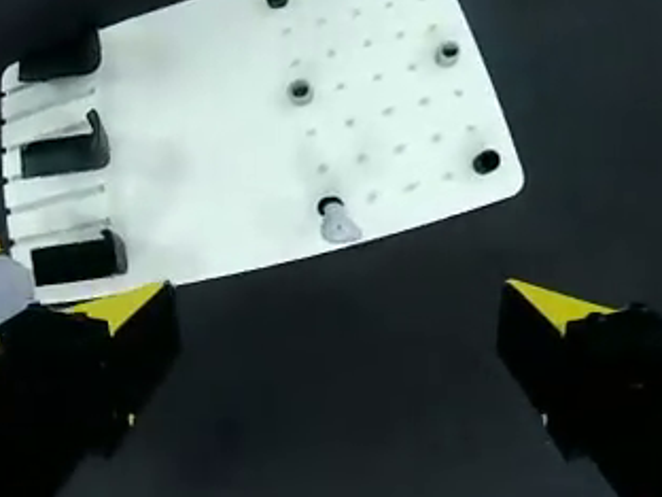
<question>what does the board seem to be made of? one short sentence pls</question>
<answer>It looks like smooth, rigid plastic.</answer>
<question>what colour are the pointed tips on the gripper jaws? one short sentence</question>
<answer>The pointed tips are yellow.</answer>
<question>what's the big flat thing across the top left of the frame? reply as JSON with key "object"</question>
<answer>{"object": "flat board with rows of small dots and a few pegs or holes"}</answer>
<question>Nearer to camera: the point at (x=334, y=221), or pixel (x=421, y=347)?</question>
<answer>The point at (x=334, y=221).</answer>
